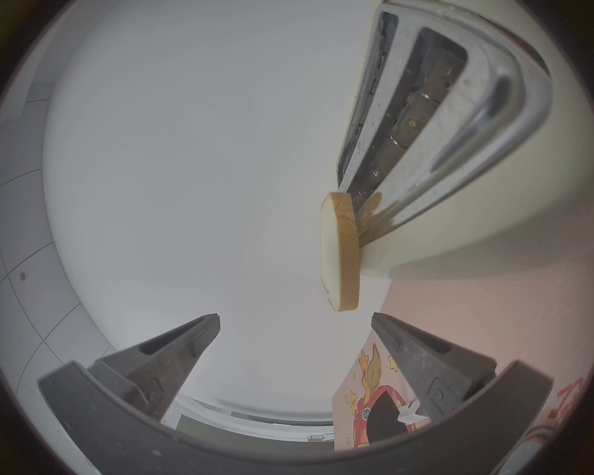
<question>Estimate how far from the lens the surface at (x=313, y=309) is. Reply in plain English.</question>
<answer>The surface at (x=313, y=309) sits about 333 millimeters away.</answer>
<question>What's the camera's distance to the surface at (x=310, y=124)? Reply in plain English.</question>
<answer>Approximately 204 millimeters.</answer>
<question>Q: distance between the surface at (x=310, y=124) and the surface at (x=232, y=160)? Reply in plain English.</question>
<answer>About 132 millimeters apart.</answer>
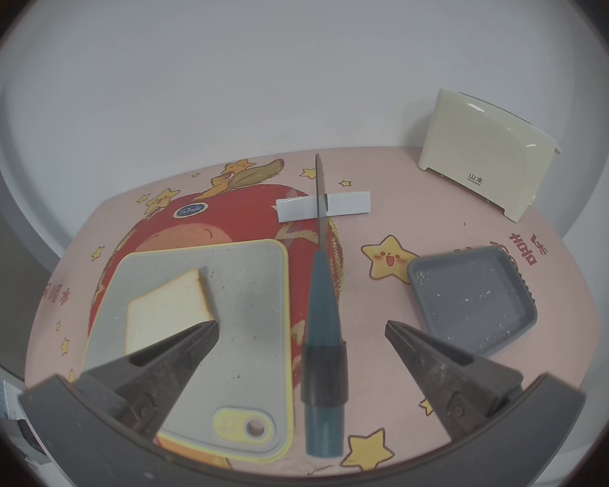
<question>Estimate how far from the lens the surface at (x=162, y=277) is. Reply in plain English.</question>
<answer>The surface at (x=162, y=277) sits about 172 millimeters away.</answer>
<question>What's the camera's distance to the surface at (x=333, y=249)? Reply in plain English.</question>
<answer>Approximately 188 millimeters.</answer>
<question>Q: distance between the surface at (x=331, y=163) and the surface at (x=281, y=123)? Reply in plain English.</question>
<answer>About 136 millimeters apart.</answer>
